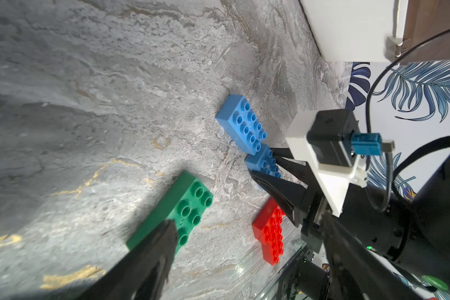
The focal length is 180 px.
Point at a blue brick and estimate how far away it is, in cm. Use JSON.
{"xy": [236, 117], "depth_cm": 18.0}
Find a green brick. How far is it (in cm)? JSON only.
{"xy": [188, 197], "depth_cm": 15.2}
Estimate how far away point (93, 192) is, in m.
0.117
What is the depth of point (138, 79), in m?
0.127
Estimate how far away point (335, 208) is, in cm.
17.5
